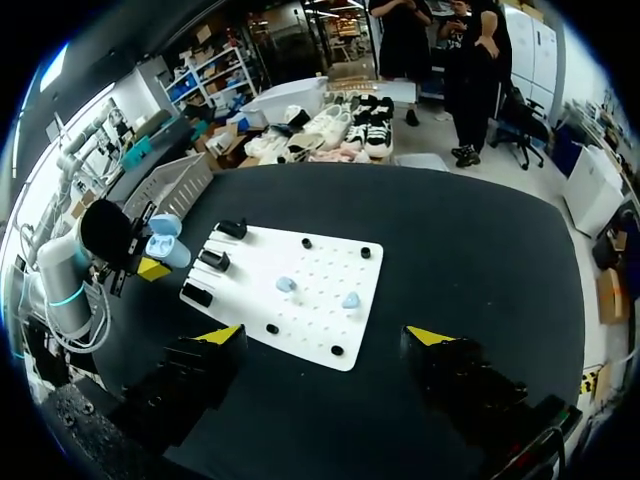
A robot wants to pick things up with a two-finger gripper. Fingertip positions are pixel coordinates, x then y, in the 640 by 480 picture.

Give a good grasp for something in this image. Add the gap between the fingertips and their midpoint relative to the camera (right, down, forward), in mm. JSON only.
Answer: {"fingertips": [[211, 280], [226, 248]], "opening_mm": 57, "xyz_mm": [-165, 20, 299]}

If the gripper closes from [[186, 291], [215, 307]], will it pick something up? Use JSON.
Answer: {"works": true}

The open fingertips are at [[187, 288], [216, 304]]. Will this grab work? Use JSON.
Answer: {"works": true}

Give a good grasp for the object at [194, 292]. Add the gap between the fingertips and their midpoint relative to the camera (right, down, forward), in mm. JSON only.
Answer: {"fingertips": [[195, 309], [206, 284]], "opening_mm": 43, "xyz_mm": [-188, 70, 276]}

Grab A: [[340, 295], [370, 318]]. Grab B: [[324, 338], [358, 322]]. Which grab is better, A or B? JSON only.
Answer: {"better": "A", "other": "finger_hits_object"}

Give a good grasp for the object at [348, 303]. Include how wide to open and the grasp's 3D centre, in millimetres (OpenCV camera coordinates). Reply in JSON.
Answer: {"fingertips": [[335, 312], [369, 300]], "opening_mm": 40, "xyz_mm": [30, 61, 222]}

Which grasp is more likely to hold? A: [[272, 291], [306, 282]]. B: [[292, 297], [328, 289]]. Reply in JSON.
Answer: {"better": "A", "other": "finger_hits_object"}

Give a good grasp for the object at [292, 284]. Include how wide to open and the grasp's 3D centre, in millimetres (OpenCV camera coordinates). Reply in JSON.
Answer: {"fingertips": [[276, 290], [303, 288]], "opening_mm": 35, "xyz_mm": [-42, 46, 250]}

